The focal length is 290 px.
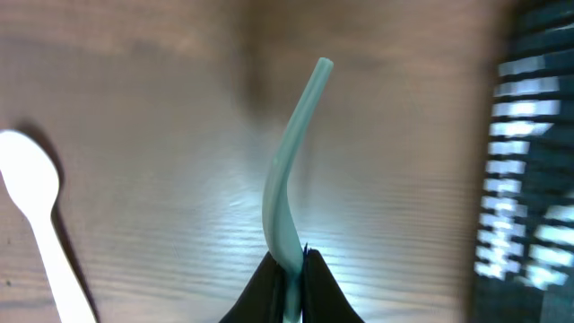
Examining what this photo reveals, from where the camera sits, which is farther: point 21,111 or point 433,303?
point 433,303

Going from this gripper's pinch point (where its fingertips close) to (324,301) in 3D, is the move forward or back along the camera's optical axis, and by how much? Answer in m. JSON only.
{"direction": "back", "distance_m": 0.035}

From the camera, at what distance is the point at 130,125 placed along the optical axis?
7.96 inches

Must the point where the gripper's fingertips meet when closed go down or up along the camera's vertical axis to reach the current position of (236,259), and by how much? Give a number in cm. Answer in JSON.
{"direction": "down", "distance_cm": 4.2}

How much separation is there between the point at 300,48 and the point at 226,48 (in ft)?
0.165

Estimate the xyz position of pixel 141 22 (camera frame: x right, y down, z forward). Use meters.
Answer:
(-0.098, -0.092, 0.190)

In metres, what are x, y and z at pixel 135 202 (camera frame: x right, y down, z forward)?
(-0.113, 0.030, 0.213)

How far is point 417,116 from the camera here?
0.690ft

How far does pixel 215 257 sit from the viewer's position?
0.224m

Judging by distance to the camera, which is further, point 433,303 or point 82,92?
point 433,303

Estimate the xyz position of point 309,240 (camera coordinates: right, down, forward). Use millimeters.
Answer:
(15, 60, 224)

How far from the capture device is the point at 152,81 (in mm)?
198

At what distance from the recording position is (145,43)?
19.3 cm

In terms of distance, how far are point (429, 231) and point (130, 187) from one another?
0.229 m

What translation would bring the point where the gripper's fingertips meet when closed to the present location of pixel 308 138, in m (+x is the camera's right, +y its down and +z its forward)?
(0.015, -0.050, 0.115)

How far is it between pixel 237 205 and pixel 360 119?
109 mm

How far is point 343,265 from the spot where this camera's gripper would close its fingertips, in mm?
149

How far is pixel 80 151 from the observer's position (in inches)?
8.03

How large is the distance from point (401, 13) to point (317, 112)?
0.087 meters

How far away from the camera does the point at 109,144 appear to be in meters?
0.204

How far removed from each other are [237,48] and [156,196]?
12.0 cm

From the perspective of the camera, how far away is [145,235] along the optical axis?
21.8 cm

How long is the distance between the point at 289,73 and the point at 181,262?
163 mm

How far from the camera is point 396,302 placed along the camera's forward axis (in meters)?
0.238

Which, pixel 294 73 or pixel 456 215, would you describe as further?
pixel 456 215
